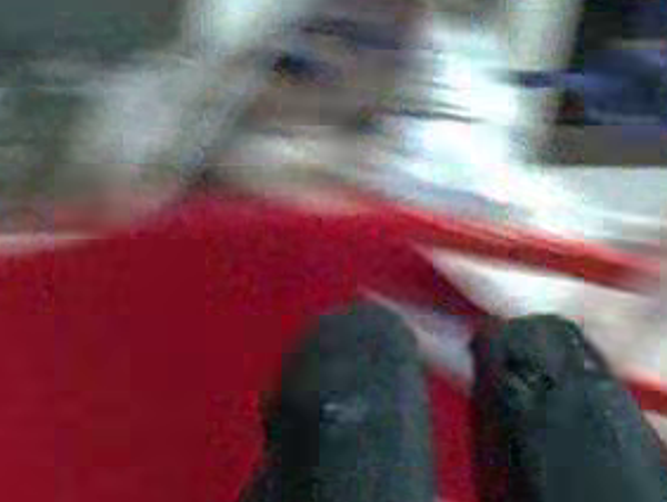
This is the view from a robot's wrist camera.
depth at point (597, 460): 7 cm
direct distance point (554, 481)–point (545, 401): 1 cm
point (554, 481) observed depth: 7 cm
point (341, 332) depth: 8 cm
